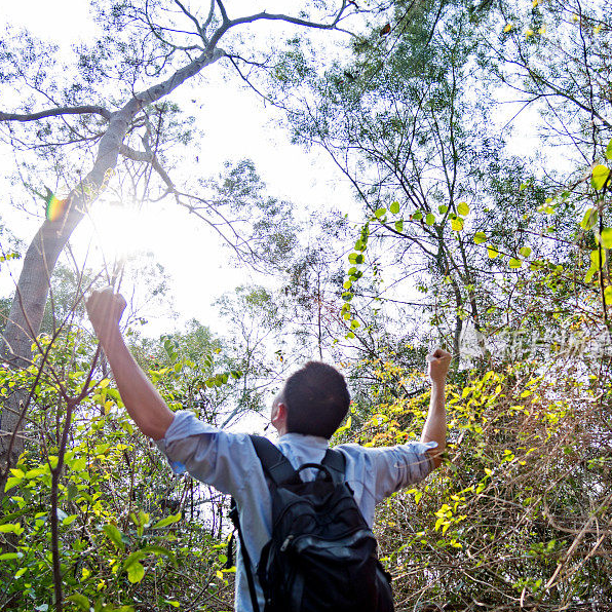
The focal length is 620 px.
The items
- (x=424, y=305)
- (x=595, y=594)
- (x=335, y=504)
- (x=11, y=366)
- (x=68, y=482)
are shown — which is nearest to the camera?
(x=335, y=504)

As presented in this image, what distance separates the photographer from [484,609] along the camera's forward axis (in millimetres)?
3384

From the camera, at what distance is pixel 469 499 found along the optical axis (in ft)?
10.6

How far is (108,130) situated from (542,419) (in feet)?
26.3

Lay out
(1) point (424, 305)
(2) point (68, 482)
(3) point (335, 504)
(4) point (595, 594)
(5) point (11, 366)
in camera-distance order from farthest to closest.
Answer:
(1) point (424, 305) > (5) point (11, 366) > (4) point (595, 594) > (2) point (68, 482) > (3) point (335, 504)

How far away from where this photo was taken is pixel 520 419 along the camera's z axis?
3122mm

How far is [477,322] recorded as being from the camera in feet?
14.6

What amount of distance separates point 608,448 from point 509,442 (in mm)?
625

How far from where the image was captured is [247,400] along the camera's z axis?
7368 mm

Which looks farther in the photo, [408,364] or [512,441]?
[408,364]

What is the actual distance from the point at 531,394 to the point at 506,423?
598 millimetres

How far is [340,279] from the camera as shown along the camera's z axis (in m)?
6.95

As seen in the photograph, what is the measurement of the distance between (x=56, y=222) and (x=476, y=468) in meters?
5.38

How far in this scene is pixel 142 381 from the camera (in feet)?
5.11

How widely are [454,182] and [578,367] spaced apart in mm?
5511

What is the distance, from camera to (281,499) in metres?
1.53

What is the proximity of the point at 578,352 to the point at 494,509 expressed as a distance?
942 millimetres

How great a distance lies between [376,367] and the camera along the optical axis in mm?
4739

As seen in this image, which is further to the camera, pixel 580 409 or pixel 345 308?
pixel 345 308

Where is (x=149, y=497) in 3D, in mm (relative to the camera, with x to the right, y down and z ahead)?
(-829, 1015, 3200)

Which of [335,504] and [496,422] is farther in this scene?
[496,422]

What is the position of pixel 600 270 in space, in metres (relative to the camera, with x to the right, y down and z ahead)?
(0.72, -0.08, 1.57)

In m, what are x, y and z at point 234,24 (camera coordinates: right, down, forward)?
(-1.25, -4.87, 11.03)
